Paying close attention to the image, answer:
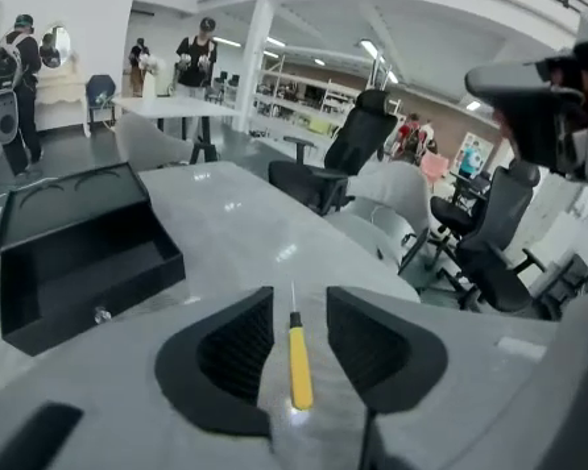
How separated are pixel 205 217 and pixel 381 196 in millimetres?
975

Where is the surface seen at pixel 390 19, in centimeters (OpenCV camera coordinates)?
(159.1, -339.3, 180.1)

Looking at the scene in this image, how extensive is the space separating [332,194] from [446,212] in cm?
114.1

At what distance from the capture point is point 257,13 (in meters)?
1.884

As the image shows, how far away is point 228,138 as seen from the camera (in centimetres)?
296.6

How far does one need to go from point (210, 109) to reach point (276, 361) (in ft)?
4.471

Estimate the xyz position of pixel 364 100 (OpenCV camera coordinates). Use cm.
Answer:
(47.5, -87.8, 107.4)

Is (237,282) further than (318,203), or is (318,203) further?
(318,203)

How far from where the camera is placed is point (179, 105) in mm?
983

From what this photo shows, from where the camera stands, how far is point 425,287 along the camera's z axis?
136.1 centimetres

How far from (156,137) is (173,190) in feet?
1.894

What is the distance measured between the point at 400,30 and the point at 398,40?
0.436 m

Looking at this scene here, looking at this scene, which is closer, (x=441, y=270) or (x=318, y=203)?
(x=318, y=203)

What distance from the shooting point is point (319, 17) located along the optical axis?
8.055ft

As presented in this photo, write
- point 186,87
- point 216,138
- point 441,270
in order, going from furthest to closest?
point 216,138 > point 186,87 > point 441,270

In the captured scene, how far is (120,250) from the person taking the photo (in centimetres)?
26.5

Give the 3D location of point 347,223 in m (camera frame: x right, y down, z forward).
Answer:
(0.280, -0.058, 1.027)

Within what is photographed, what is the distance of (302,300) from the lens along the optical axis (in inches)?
11.94

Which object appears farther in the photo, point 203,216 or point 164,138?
point 164,138

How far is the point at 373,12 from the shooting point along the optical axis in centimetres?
168.2

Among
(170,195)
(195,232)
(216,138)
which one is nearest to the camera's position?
(195,232)

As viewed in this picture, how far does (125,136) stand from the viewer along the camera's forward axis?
539 millimetres

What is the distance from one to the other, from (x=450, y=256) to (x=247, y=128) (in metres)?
3.586
